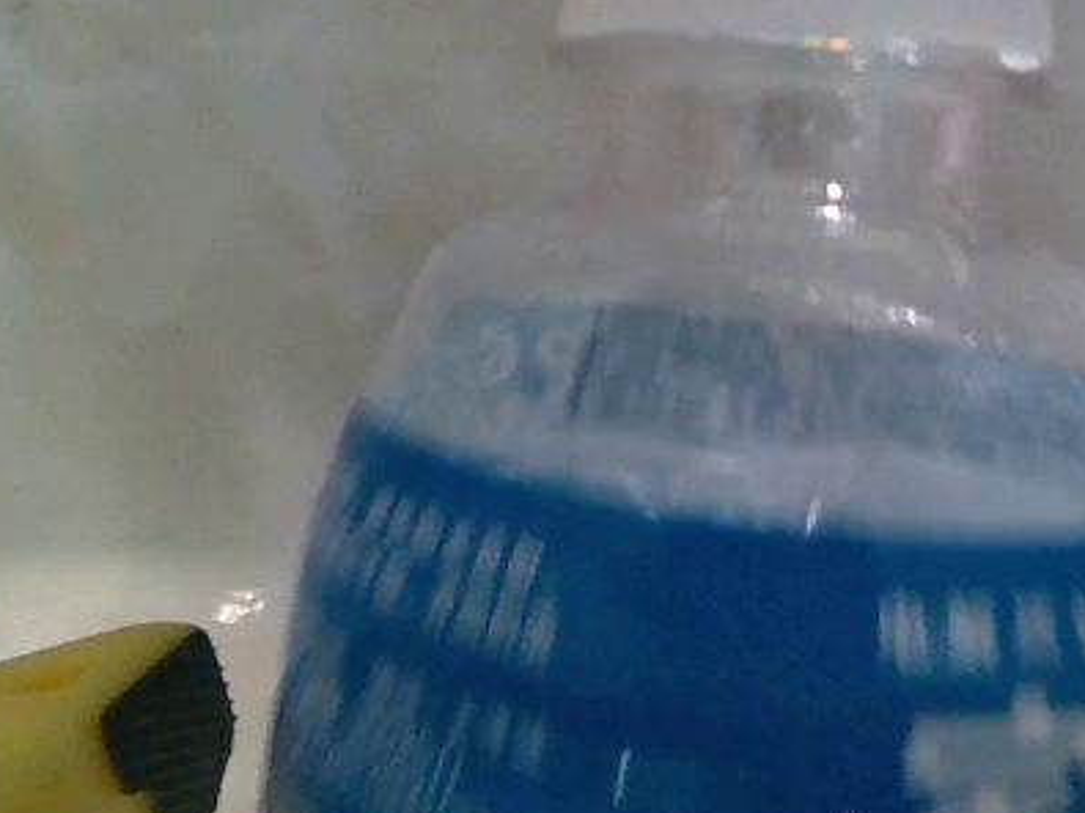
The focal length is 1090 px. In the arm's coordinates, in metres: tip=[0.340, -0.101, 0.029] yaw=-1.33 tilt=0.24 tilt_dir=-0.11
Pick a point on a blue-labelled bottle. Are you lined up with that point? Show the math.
Blue-labelled bottle: pixel (786, 668)
Where the gripper would land: (650, 591)
Gap right in the image ≈ 0.004 m
Gap up in the image ≈ 0.024 m, after correcting for the viewing angle (in raw pixels, the point is below the landing spot)
Image right, in the arm's axes = (cos(yaw), sin(yaw)) = (cos(-1.33), sin(-1.33)) = (0.238, -0.971)
Image up, in the arm's axes = (-sin(yaw), cos(yaw)) = (0.971, 0.238)
Move = gap right * image right + gap up * image up = 0.004 * (0.238, -0.971) + 0.024 * (0.971, 0.238) = (0.024, 0.002) m
Goal = tip + move = (0.340, -0.101) + (0.024, 0.002) = (0.364, -0.099) m
Length of the move = sqrt(0.024^2 + 0.002^2) = 0.024 m
Lined up (within 0.02 m)? 0.024 >= 0.02, so no
